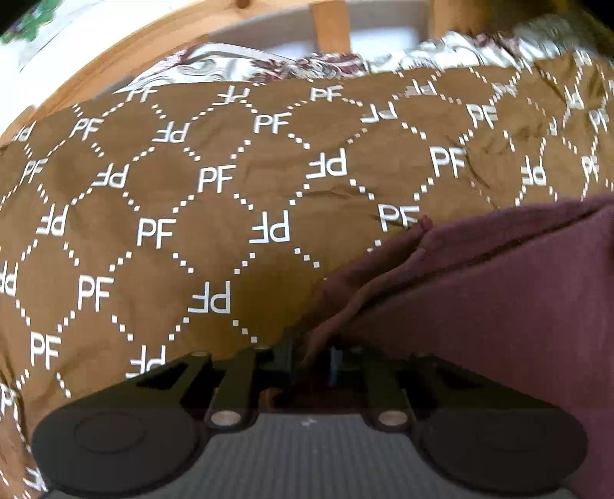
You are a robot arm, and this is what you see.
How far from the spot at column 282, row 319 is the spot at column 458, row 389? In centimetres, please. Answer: Roughly 14.9 centimetres.
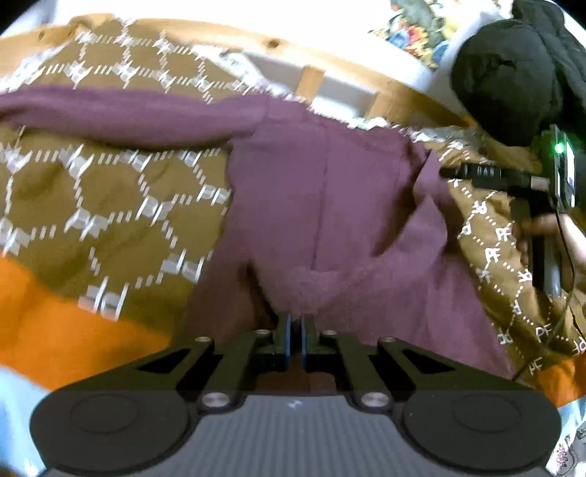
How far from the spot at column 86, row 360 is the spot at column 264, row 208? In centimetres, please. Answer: Roughly 22.0 centimetres.
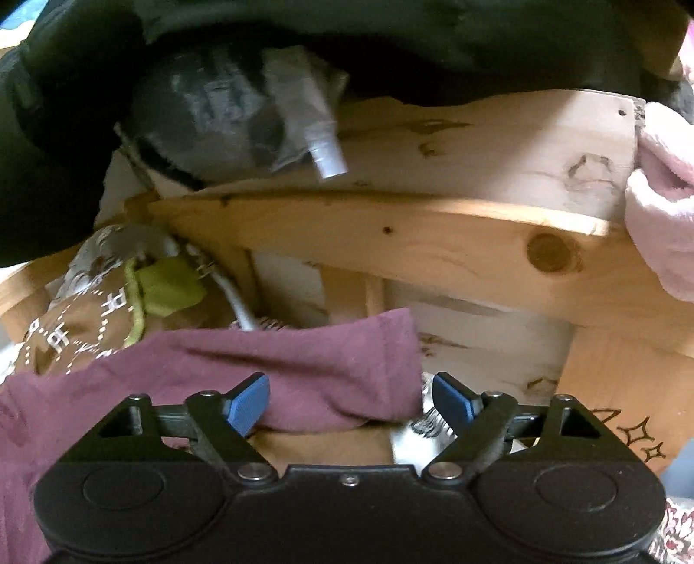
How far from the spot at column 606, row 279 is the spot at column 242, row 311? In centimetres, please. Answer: Roughly 31.4 centimetres.
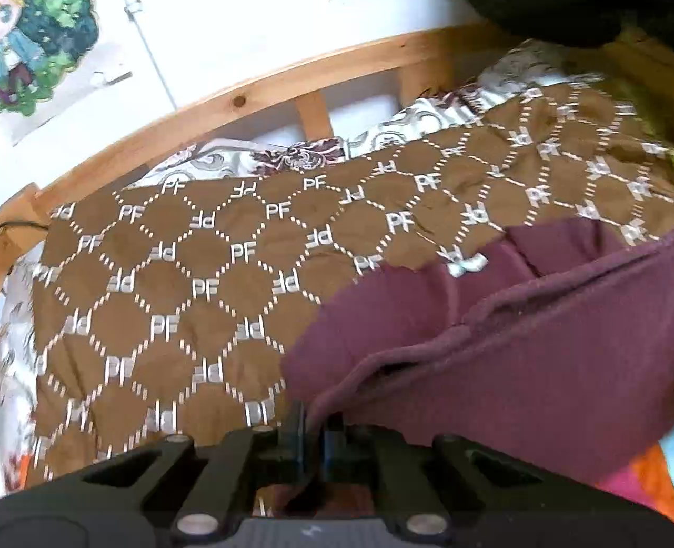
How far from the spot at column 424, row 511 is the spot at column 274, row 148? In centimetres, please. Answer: Roughly 63.9 centimetres.
